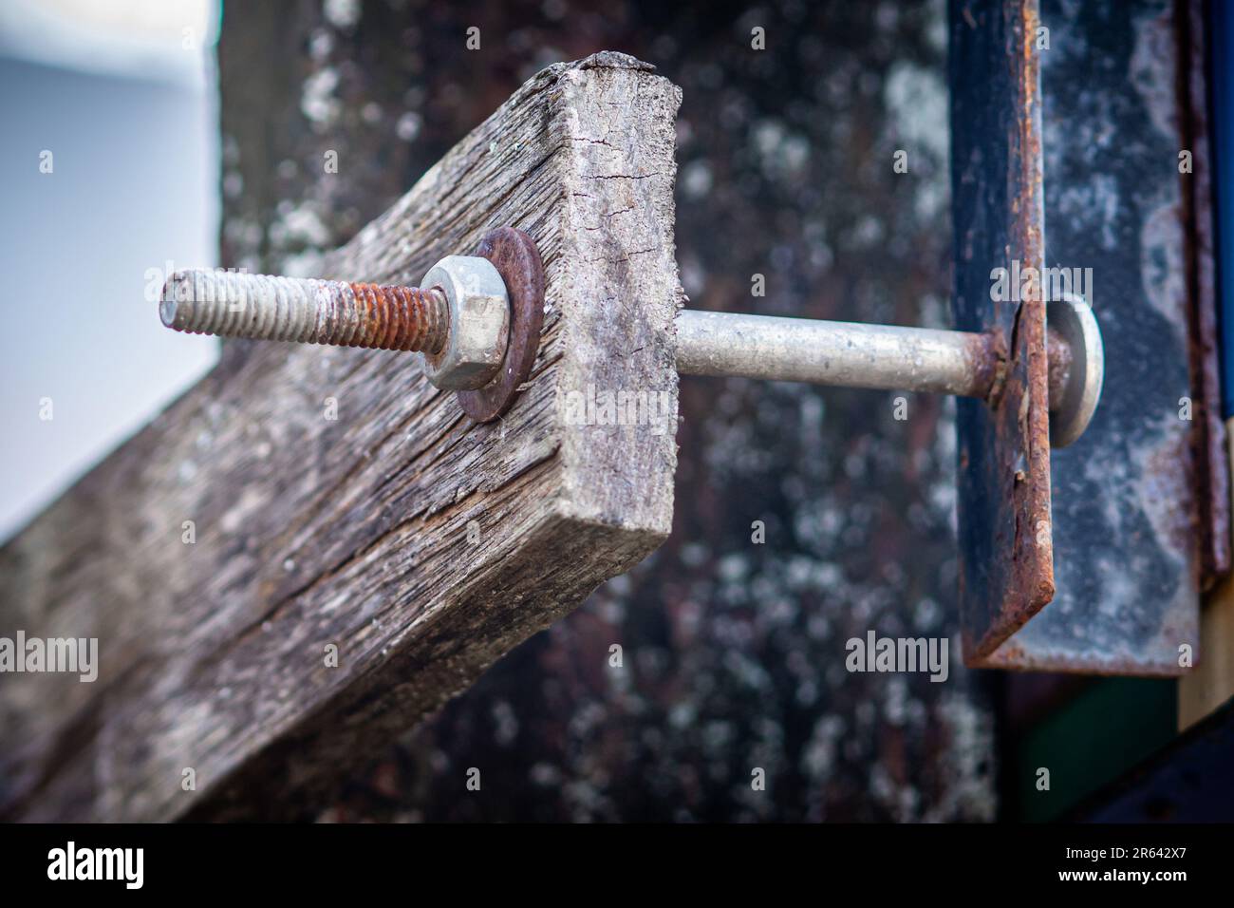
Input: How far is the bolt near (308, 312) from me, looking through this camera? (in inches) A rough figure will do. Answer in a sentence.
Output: Relative to the camera, the bolt near (308, 312) sits at a depth of 12in.
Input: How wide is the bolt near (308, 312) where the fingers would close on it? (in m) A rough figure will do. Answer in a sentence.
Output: In reality, the bolt near (308, 312) is 0.01m wide.
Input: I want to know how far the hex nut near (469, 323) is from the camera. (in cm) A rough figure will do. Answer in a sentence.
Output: From the lens, the hex nut near (469, 323) is about 30cm away.
